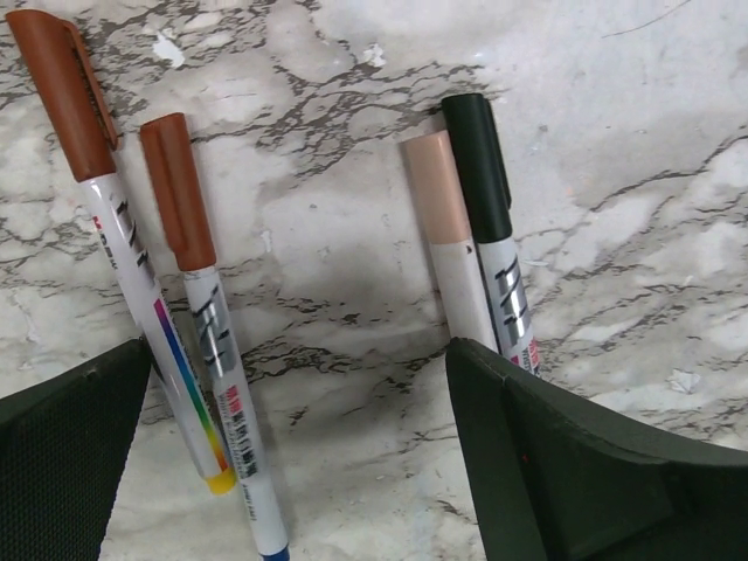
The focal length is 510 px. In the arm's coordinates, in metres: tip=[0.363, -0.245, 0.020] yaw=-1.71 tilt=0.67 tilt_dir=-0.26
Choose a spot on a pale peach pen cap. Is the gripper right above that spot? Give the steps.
Pale peach pen cap: at (426, 149)
Spot straight below the gripper: (296, 342)
Gap right in the image ≈ 0.036 m
Gap up in the image ≈ 0.058 m
Image right, in the arm's axes = (cos(yaw), sin(yaw)) = (cos(-1.71), sin(-1.71)) = (-0.139, -0.990)
Image up, in the arm's axes = (-sin(yaw), cos(yaw)) = (0.990, -0.139)
Move = gap right × image right + gap up × image up = 0.036 × (-0.139, -0.990) + 0.058 × (0.990, -0.139) = (0.052, -0.044) m
Target = tip + move = (0.363, -0.245) + (0.052, -0.044) = (0.415, -0.289) m
Distance to move = √(0.052² + (-0.044)²) = 0.068 m
Lined up (within 0.02 m)? 0.068 ≥ 0.02, so no
